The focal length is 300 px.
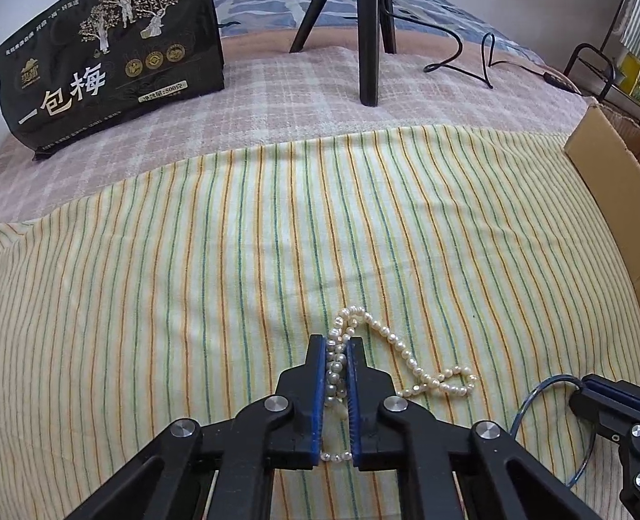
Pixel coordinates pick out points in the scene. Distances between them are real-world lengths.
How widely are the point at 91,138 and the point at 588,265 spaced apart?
0.42m

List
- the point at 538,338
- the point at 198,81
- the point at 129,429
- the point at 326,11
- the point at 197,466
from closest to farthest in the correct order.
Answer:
the point at 197,466 → the point at 129,429 → the point at 538,338 → the point at 198,81 → the point at 326,11

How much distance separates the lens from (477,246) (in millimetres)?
151

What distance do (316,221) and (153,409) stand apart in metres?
0.12

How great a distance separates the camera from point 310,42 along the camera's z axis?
11.39 inches

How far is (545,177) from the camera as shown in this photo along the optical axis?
18.4 centimetres

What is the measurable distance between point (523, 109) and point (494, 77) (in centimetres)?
6.9

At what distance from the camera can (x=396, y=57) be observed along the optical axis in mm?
276

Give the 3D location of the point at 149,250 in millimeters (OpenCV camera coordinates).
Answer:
(-92, -6, 144)

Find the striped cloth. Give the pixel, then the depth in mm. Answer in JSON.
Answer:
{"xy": [137, 303], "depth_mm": 130}

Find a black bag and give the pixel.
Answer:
[108, 53]

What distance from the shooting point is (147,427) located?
0.10 m

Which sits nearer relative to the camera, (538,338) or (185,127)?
(538,338)

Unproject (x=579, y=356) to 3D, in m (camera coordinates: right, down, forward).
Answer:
(0.148, 0.054, 0.117)

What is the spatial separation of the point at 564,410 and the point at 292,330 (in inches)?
5.88

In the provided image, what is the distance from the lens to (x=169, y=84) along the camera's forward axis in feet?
0.68

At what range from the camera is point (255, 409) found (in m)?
0.07

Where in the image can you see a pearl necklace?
(398, 344)

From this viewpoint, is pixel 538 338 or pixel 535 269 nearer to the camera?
pixel 538 338

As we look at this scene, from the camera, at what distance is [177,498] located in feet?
0.14
